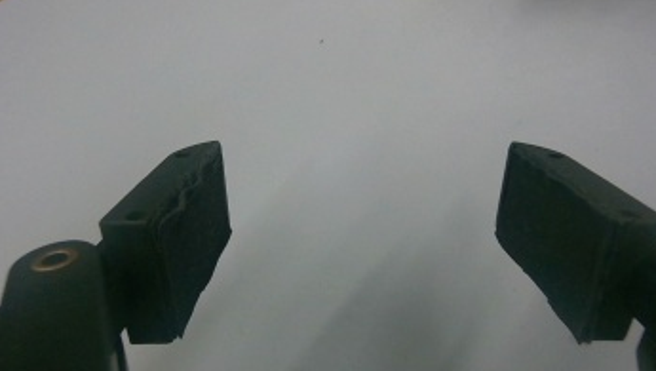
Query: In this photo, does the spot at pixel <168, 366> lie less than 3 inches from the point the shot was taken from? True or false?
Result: false
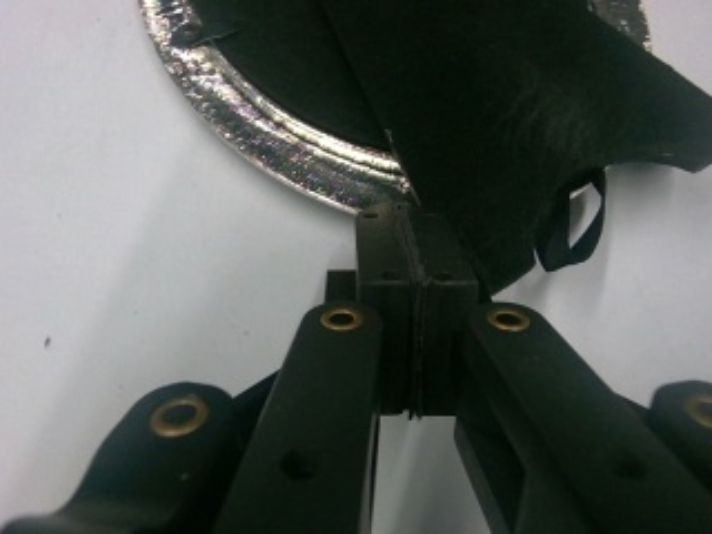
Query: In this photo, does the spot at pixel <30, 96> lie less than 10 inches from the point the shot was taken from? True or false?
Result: true
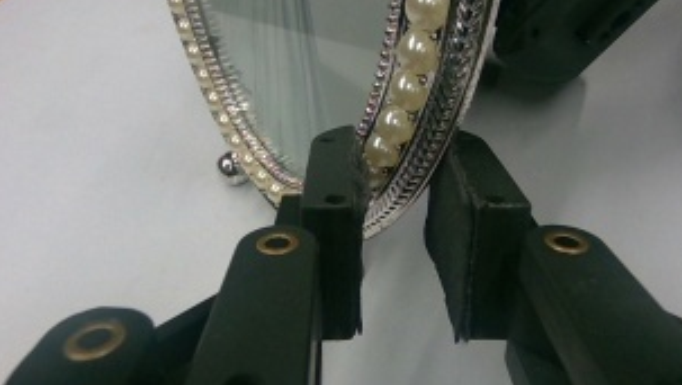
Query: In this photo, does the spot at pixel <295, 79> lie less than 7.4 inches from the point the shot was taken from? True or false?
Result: true
